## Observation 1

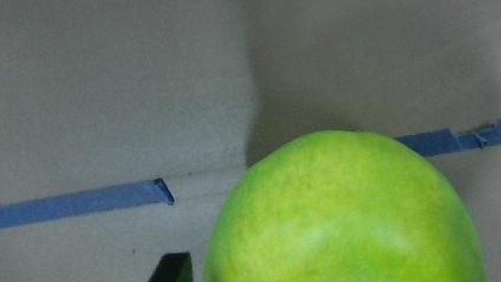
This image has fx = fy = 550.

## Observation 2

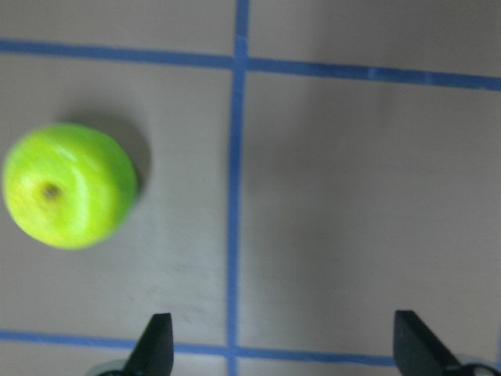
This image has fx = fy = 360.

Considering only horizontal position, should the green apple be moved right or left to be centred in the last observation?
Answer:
right
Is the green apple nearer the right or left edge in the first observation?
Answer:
right
